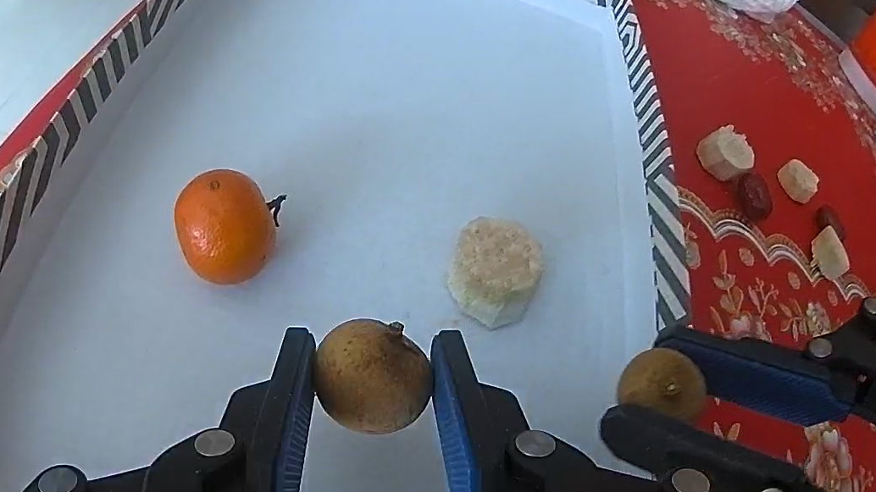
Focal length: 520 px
If someone said the orange near (226, 224) is to the right of the pale cut chunk in this photo, would they be right?
Answer:
No
If the arm must approach the orange near (226, 224) from the side without crossing over the pale cut chunk in the image, should it come from the left or right?
Answer:
Left
